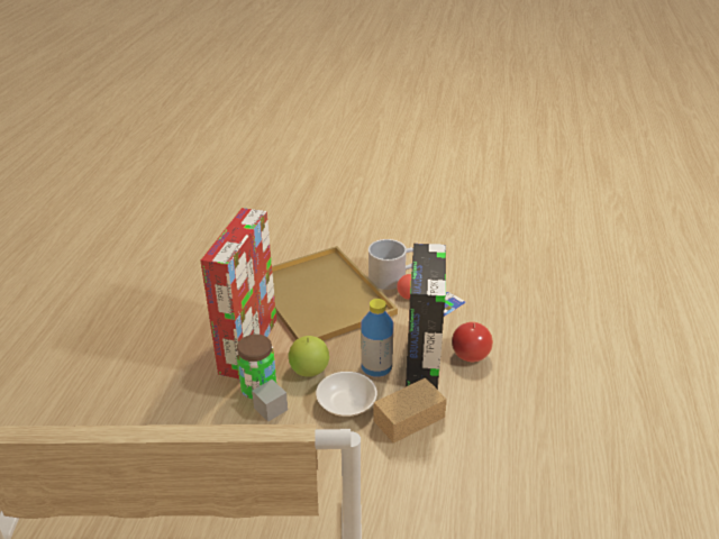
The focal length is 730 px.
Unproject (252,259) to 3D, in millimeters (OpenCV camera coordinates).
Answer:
(-201, -18, 1370)

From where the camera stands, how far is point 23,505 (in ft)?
3.354

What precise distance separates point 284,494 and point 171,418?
0.402 m

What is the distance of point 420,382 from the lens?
1.350 meters

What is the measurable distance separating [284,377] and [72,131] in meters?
1.389

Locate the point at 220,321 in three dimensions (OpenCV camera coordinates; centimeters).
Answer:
(-25.6, 9.7, 134.6)

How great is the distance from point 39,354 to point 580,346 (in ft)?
3.616

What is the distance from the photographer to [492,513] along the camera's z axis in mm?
1179

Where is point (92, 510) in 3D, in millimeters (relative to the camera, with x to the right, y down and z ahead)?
(-382, 346, 1035)

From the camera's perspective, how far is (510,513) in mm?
1179

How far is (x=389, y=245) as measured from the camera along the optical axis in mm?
1687

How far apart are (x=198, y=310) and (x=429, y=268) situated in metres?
0.555

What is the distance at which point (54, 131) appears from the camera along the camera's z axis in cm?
235.8

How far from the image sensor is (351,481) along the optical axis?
101.5 cm

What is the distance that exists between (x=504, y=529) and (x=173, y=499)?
0.512 meters

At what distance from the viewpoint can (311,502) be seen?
103.1 centimetres

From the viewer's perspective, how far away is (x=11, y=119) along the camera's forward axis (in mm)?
2442

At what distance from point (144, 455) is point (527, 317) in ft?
2.946
